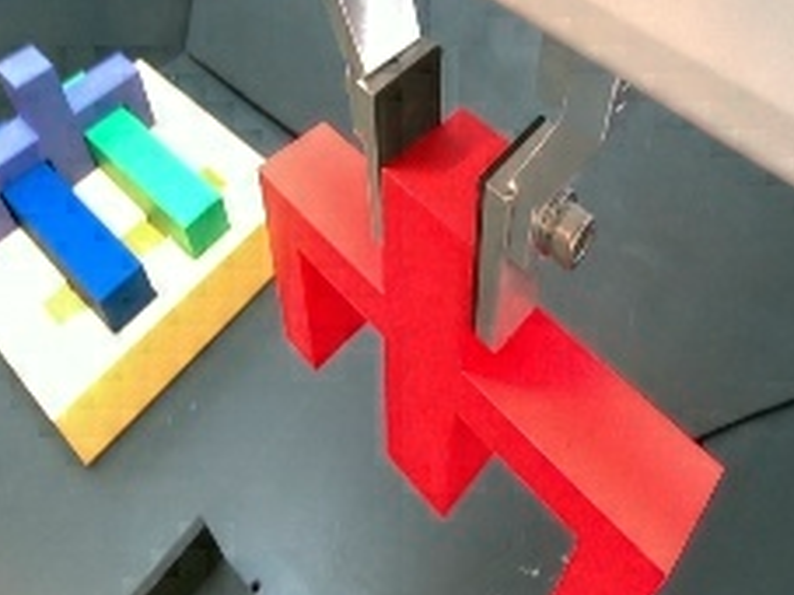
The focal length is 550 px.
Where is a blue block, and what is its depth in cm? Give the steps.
Location: (103, 271)
Edge pixels: (21, 175), (139, 313)
Apparent span = sqrt((139 - 21)**2 + (313 - 175)**2) = 182 px
Actual span ~ 14.0 cm
Distance = focal length * actual span / apparent span = 550 * 14.0 / 182 = 42.3 cm
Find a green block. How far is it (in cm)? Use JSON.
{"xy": [176, 201], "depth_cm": 42.1}
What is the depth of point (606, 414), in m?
0.145
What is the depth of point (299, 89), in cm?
57.0
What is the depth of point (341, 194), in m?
0.183
